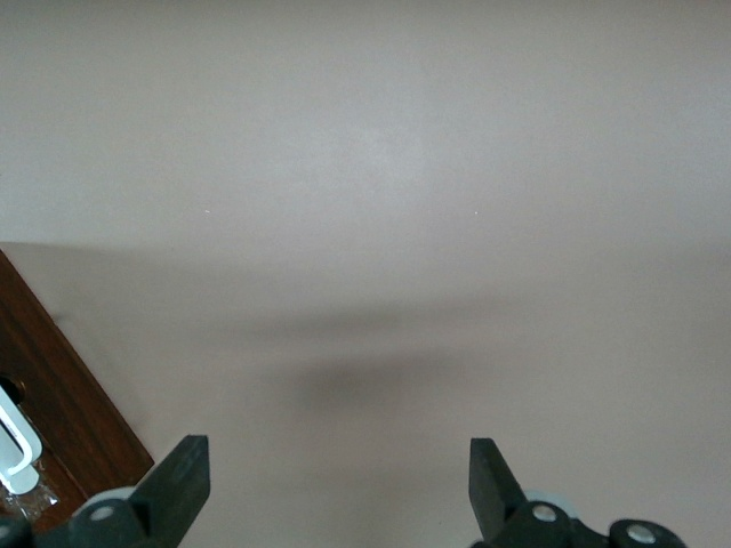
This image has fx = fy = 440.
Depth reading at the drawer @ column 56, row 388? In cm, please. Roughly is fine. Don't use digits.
Fifty-three centimetres
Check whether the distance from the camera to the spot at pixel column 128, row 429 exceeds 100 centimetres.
No
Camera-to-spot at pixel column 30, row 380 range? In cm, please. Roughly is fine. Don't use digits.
Fifty-one centimetres
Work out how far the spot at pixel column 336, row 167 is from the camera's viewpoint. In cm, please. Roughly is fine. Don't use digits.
Fifty-four centimetres
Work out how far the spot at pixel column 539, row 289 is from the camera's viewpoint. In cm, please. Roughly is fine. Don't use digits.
Fifty-seven centimetres
